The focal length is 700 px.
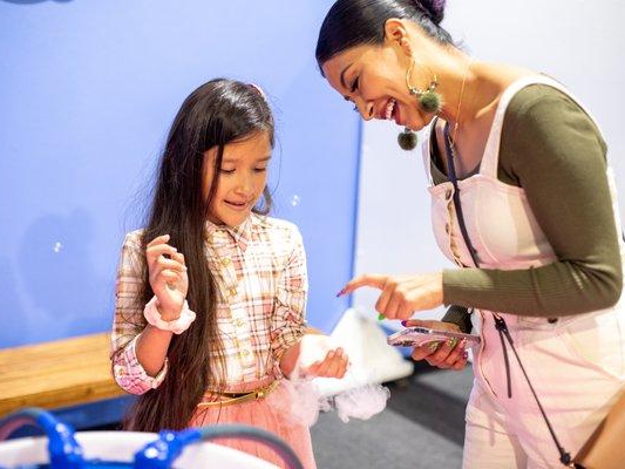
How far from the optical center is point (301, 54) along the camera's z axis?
3.24m

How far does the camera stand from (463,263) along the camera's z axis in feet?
4.43

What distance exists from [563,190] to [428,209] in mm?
2342

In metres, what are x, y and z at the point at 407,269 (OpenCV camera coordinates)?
(0.48, 0.18, 3.56)

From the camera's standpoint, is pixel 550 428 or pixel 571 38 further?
pixel 571 38

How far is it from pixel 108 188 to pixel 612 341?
210 cm

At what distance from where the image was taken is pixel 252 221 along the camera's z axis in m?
1.60

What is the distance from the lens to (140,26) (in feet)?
8.97

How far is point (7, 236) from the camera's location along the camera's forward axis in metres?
2.60

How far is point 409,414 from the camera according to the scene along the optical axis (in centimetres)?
331

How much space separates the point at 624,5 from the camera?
2504 mm

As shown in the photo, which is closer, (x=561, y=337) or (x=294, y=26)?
(x=561, y=337)

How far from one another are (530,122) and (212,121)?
624mm

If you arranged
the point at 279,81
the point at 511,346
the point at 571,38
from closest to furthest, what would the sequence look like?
the point at 511,346, the point at 571,38, the point at 279,81

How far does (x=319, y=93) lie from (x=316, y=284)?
3.10 ft

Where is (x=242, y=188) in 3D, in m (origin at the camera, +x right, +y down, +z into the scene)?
(-0.14, -0.09, 1.41)

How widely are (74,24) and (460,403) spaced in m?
2.39

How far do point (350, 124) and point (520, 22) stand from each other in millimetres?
970

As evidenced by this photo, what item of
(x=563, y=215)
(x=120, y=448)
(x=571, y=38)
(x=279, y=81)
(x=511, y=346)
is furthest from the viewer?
(x=279, y=81)

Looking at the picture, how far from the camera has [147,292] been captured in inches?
54.5

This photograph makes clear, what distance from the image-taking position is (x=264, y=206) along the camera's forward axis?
5.84 feet

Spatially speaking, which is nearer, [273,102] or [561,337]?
[561,337]

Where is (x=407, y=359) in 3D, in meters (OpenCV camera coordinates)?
(0.50, 0.66, 3.71)
